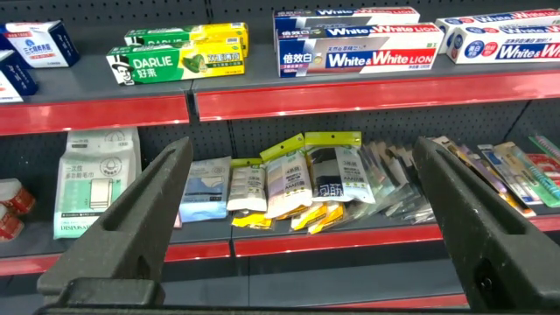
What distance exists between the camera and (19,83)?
1.306 ft

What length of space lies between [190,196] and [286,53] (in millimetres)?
478

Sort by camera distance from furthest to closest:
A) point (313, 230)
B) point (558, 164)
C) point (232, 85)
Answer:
point (558, 164), point (313, 230), point (232, 85)

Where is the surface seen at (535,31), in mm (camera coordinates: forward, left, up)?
(415, -375, 187)

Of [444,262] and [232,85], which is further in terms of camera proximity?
[444,262]

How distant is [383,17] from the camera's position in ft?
1.46

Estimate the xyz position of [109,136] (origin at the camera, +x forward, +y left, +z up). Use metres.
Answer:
(0.755, 0.427, 0.063)

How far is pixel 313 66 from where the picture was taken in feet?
1.35

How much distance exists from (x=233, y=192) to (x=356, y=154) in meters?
0.34

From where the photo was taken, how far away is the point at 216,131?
0.81 m

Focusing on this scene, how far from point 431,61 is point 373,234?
0.41 metres

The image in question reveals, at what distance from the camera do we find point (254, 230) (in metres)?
0.72

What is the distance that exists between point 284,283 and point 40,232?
712 mm

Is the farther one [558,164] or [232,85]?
[558,164]

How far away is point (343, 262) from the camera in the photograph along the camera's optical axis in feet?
3.33

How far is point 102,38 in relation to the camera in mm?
569

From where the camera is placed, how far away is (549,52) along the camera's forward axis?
0.43 metres

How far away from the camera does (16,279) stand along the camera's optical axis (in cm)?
99.9

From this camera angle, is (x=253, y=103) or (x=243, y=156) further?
(x=243, y=156)

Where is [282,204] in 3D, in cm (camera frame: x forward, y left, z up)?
(70.4, -1.7, -10.7)

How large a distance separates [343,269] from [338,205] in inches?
17.16

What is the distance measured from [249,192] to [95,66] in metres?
0.43

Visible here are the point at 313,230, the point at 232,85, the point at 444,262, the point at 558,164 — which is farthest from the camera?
the point at 444,262
